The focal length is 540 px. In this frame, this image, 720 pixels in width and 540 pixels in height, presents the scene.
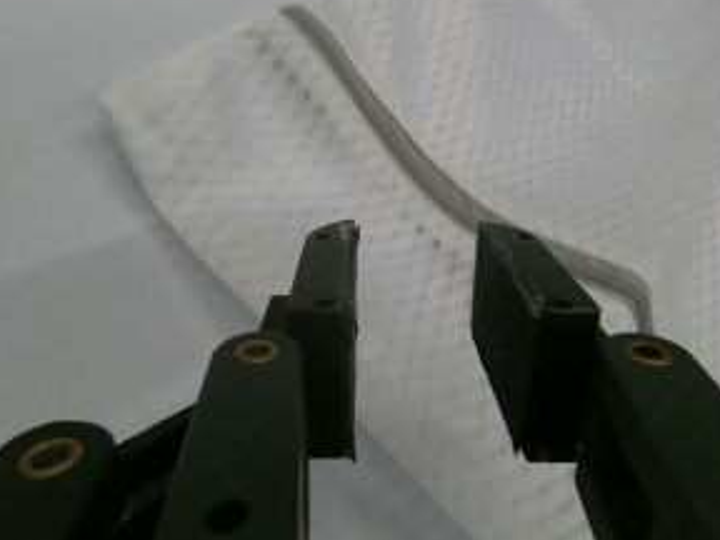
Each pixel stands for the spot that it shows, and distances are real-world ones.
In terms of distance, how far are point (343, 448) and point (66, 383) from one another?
0.08 metres

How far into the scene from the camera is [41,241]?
13.2 cm

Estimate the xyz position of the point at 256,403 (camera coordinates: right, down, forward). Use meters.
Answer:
(-0.012, 0.016, 0.064)

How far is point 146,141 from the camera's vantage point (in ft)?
0.49

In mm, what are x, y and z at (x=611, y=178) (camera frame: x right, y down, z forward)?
(98, -36, 210)

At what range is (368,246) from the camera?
16.2 cm

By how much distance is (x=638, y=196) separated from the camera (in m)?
0.21

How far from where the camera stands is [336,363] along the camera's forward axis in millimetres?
78

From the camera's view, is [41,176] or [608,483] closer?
[608,483]

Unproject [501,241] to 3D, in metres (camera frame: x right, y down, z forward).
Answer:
(0.026, -0.005, 0.099)

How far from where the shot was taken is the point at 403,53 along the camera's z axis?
0.20 meters

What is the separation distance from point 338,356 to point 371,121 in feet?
0.39

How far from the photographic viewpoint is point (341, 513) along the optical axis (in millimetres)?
133

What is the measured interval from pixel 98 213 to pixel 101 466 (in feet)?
0.32

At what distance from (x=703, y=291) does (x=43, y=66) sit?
9.17 inches

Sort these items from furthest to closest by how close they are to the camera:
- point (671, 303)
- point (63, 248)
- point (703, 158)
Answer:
1. point (703, 158)
2. point (671, 303)
3. point (63, 248)

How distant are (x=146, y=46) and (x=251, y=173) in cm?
5.2

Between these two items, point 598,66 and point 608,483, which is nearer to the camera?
point 608,483

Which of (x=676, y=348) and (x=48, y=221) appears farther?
(x=48, y=221)

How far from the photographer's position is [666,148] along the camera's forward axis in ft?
0.75

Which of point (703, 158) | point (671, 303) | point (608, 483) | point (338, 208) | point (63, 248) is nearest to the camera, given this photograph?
point (608, 483)

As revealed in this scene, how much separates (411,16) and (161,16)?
0.300 ft

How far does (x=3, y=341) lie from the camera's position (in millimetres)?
122
